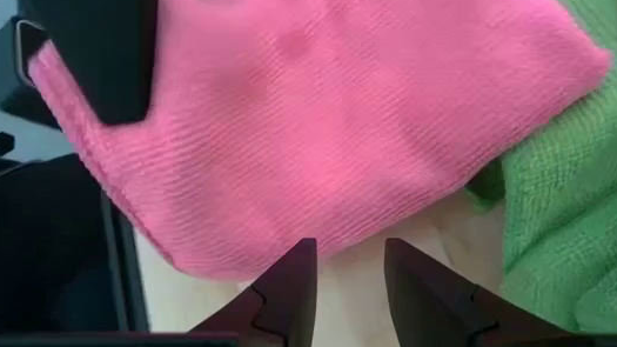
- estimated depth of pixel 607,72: 10.2cm.
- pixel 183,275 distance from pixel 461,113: 14.8cm.
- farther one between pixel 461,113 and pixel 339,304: Pixel 339,304.
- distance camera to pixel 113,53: 9.4cm.
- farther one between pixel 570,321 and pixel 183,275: Pixel 183,275.
